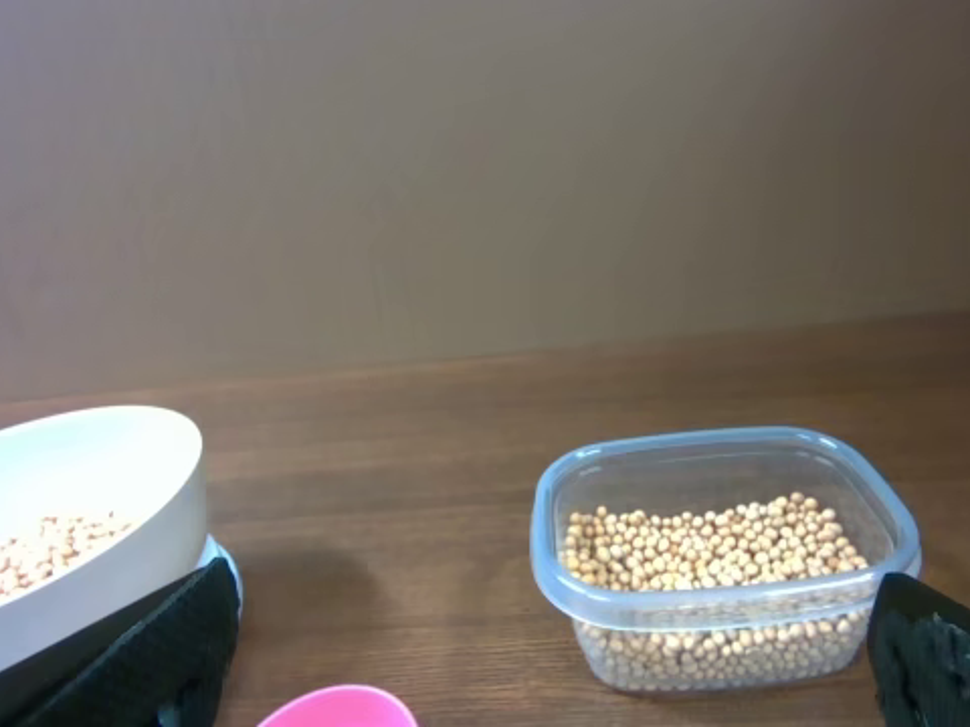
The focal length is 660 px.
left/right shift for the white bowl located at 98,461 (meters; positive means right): -0.260
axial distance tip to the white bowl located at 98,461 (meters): 0.237
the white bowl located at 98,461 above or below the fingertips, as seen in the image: above
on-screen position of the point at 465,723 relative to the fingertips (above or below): below
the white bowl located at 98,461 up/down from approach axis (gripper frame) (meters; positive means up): -0.132
